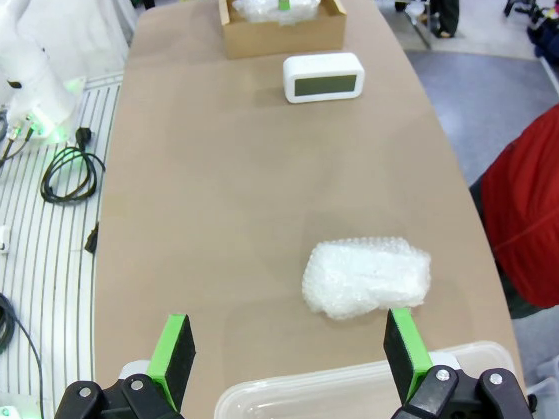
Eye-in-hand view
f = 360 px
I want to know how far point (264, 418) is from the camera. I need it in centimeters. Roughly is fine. approx. 40 cm
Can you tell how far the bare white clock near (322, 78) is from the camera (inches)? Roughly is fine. approx. 23 in
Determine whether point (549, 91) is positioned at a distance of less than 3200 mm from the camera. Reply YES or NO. YES
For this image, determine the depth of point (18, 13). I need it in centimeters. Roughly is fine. approx. 52 cm
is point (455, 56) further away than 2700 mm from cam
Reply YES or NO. NO
